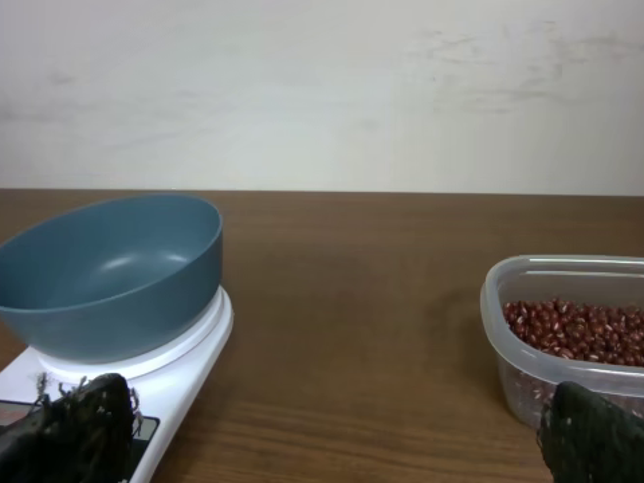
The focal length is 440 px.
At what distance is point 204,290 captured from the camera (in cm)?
31.5

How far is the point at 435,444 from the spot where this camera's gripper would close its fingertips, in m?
0.210

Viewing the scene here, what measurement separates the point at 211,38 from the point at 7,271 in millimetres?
386

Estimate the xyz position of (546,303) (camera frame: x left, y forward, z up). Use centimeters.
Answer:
(-16.4, 30.7, -4.5)

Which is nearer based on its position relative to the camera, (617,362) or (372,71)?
(617,362)

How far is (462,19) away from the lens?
1.633 ft

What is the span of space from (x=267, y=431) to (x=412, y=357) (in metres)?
0.122

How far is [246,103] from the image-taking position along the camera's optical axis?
606mm

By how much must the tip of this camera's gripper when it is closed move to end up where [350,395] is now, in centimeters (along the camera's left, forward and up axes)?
(-1.7, 21.7, -7.6)

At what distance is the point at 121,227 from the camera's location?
395mm

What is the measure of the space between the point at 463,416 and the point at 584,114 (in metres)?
0.424

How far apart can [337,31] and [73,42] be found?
1.228ft

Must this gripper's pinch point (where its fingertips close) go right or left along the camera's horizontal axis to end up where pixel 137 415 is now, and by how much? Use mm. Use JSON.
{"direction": "left", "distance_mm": 123}

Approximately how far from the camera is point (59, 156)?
0.717 m

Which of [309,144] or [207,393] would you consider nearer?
[207,393]

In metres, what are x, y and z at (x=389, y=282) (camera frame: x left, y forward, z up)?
(-0.068, 0.431, -0.041)

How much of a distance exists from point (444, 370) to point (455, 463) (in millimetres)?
76

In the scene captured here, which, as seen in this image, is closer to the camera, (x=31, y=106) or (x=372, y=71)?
(x=372, y=71)

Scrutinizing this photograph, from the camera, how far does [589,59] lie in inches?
19.16

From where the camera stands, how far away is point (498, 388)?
0.303 metres

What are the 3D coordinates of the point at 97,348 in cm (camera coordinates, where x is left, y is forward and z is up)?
(14.2, 28.2, -6.8)

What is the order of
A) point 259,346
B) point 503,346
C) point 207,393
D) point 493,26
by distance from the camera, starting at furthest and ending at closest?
point 493,26, point 259,346, point 207,393, point 503,346

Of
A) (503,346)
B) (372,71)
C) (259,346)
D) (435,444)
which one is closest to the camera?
(503,346)

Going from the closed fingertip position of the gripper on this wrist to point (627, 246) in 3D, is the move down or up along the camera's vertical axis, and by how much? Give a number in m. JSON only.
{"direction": "up", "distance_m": 0.030}

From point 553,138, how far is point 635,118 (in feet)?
0.307

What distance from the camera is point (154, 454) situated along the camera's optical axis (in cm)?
26.5

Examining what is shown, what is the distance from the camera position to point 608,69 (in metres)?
0.487
